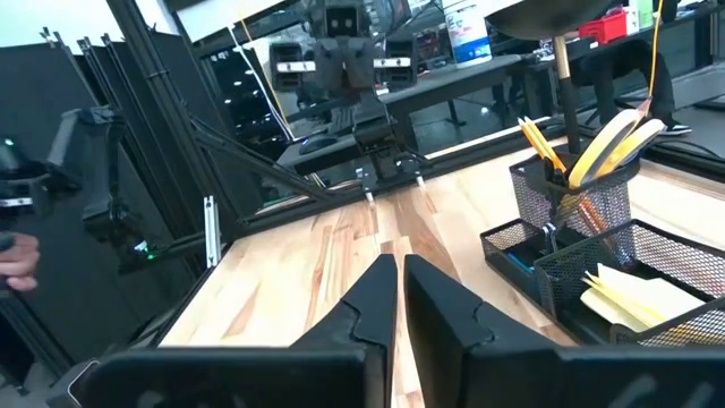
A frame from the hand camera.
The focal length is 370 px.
What two moves in the plane normal to the approach direction would put the TCP in line with the yellow-handled scissors near (x=612, y=142)? Answer: 17.8 centimeters to the right and 0.2 centimeters up, roughly.
how far is the yellow-handled scissors near (x=612, y=142) in front of gripper along the direction its pointing Answer: It's 18.6 centimeters.
